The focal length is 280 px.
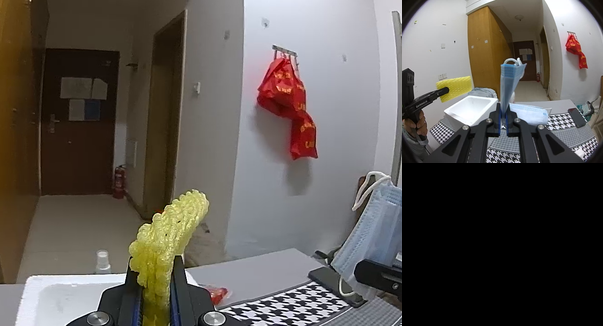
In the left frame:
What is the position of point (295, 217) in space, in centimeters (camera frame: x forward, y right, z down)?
(182.4, 65.9, 35.6)

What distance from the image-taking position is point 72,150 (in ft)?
11.553

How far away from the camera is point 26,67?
6.467 feet

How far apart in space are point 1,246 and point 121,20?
11.271 feet

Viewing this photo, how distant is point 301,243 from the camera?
1903mm

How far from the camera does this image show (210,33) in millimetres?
1755

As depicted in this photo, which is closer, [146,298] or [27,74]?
[146,298]

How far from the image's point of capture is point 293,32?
1595 millimetres

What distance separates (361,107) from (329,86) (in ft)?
1.607

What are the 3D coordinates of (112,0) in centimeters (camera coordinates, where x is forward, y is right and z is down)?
(293.9, -99.4, -204.6)

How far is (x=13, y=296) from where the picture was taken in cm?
38.9

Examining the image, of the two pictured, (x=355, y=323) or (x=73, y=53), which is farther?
(x=73, y=53)

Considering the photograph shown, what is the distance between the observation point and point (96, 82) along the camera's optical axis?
3.535 metres

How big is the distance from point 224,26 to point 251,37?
24.8cm

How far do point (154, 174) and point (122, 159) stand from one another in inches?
45.37

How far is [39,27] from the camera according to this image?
2.341m

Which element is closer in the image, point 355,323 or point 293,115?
point 355,323

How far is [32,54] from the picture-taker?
2181mm

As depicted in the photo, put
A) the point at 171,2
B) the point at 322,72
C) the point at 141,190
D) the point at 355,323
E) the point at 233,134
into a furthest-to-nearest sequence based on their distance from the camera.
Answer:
the point at 141,190 → the point at 171,2 → the point at 322,72 → the point at 233,134 → the point at 355,323

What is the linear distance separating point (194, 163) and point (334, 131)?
3.497 ft

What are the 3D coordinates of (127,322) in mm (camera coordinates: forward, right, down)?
(72, -20, 47)

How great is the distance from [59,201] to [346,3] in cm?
384.9

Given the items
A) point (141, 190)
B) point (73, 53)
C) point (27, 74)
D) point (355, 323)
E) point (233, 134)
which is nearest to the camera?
point (355, 323)
